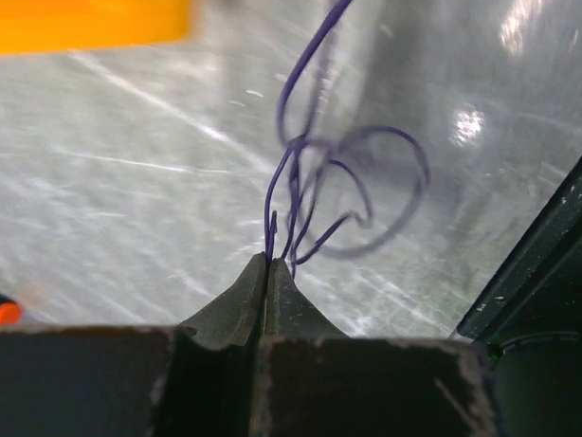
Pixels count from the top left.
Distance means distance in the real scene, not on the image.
| point column 551, row 330 → point column 110, row 252 length | 288mm. |
| farther from lens, point column 45, row 74 or point column 261, row 280 | Point column 45, row 74. |
| measured distance point column 16, row 13 to point column 174, row 193 | 128mm. |
| farther from viewpoint point column 110, row 252 vs point column 16, row 13 | Point column 110, row 252. |
| farther object (point column 174, row 193 | point column 520, row 117) | Point column 174, row 193. |
| depth to point column 551, row 330 | 175mm. |
